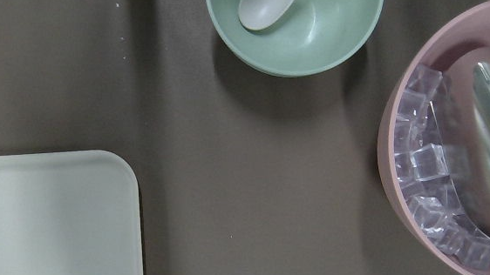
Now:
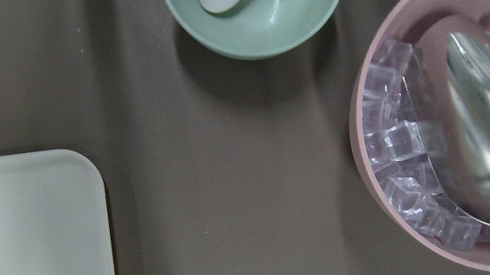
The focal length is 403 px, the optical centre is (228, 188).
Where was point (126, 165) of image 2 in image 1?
[160, 169]
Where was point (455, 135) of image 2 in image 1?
[478, 160]
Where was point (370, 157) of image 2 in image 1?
[396, 176]
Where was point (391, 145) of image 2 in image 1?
[415, 166]
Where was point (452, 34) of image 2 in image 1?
[480, 64]
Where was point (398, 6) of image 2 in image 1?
[433, 37]
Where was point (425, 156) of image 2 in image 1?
[448, 178]
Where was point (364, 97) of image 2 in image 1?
[393, 119]
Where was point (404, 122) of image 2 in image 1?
[431, 144]
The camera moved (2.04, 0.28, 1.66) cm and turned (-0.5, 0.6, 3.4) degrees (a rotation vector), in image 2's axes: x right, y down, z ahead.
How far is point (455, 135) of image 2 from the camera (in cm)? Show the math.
Same point in image 1: (478, 160)
Lens distortion: small
Corrected for the turn = (478, 160) rotated by (0.5, -0.6, -3.4) degrees = (470, 142)
Parallax in x = 470 - 455 = 15 px
Pixels from centre = 470 - 228 = 242 px
Depth = (focal length · move right - pixels from centre · move ahead) / parallax = (403 · 2.04 - 242 · 1.66) / 15 = (822.12 - 401.72) / 15 = 420.4 / 15 = 28.0 cm
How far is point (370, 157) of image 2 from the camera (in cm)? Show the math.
Same point in image 1: (396, 176)
Lens distortion: small
Corrected for the turn = (396, 176) rotated by (0.5, -0.6, -3.4) degrees = (390, 163)
Parallax in x = 390 - 370 = 20 px
Pixels from centre = 390 - 228 = 162 px
Depth = (focal length · move right - pixels from centre · move ahead) / parallax = (403 · 2.04 - 162 · 1.66) / 20 = (822.12 - 268.92) / 20 = 553.2 / 20 = 27.7 cm
